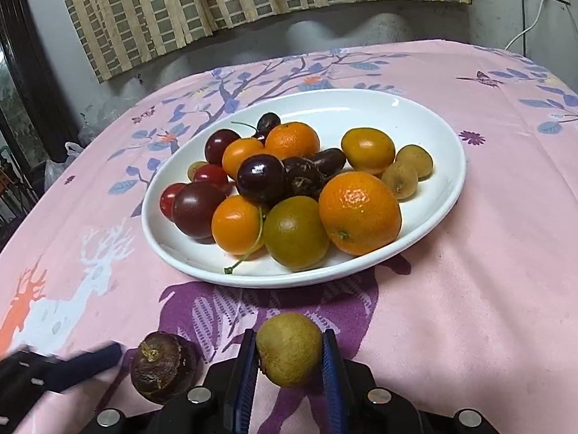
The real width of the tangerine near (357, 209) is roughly 1.5 inches.
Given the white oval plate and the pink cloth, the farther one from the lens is the white oval plate.
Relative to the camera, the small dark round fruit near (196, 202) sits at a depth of 7.6 inches.
